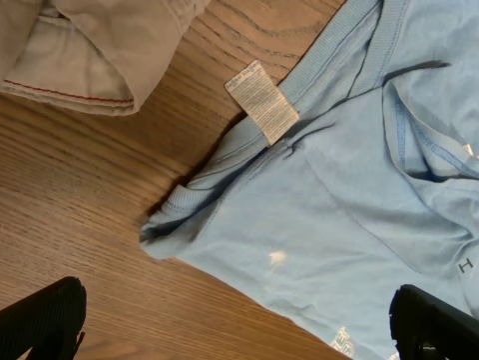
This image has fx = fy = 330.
- the blue cloth located at column 400, row 194 depth value: 253 millimetres
- lateral correction for the blue cloth located at column 400, row 194: right
